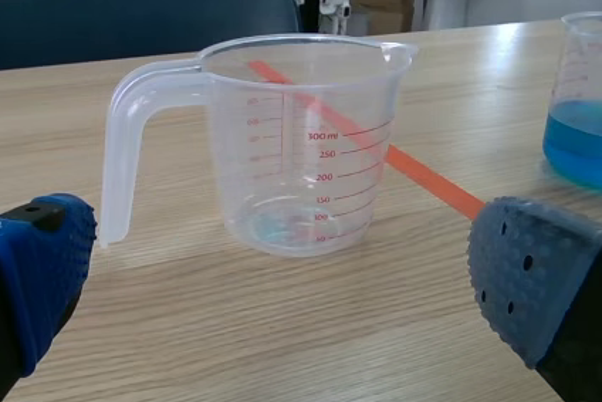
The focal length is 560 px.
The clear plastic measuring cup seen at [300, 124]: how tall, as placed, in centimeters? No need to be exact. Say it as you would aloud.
Nine centimetres.
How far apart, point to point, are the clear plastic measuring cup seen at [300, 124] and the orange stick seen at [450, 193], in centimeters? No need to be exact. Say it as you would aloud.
Fifteen centimetres.
